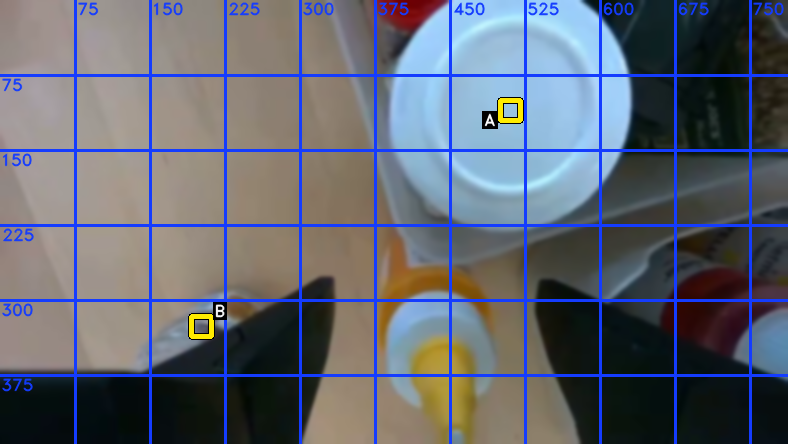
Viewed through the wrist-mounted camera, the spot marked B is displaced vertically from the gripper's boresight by 3.3 centimeters down.
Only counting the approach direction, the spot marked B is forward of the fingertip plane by 3.4 centimeters.
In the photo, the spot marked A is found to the right of the gripper.
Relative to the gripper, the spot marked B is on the left.
